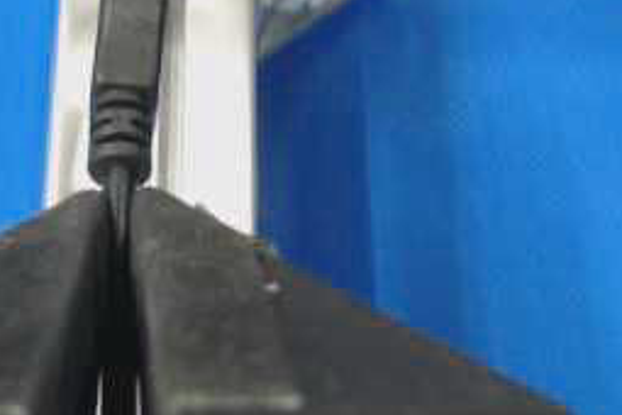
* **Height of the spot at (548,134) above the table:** 0 mm.
